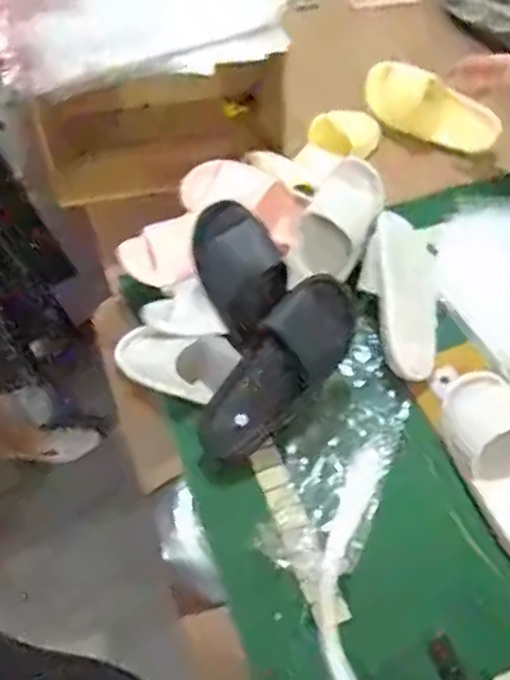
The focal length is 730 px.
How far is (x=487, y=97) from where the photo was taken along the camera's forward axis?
130.0 cm

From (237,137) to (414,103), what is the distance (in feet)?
1.124

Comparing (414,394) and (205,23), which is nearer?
(414,394)

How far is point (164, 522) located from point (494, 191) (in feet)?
2.523

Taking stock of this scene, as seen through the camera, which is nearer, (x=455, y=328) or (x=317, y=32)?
(x=455, y=328)

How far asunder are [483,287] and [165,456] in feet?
1.787

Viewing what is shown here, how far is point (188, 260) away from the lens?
3.402 ft

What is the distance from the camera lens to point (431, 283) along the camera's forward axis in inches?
43.14

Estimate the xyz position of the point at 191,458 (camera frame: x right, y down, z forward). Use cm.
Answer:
(-7.9, 15.0, 91.7)

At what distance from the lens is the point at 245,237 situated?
3.209ft

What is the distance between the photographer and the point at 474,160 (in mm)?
1358

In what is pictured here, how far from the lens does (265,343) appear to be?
0.951 meters

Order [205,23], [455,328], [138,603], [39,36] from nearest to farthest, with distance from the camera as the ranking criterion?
[138,603]
[455,328]
[39,36]
[205,23]

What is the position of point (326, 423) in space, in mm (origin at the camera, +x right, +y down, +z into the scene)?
(92, 108, 929)

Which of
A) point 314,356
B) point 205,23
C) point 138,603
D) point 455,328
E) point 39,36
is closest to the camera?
point 138,603

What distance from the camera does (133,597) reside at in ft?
2.781

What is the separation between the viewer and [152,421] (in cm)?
97.1

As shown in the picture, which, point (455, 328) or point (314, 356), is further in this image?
point (455, 328)

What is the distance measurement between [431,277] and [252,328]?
0.317m

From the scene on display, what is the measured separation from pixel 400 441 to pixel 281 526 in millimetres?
195

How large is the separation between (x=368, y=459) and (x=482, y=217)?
50.1 cm

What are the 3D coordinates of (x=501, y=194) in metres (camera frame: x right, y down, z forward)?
(0.408, -0.240, 1.207)

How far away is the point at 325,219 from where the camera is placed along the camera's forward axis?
1089mm
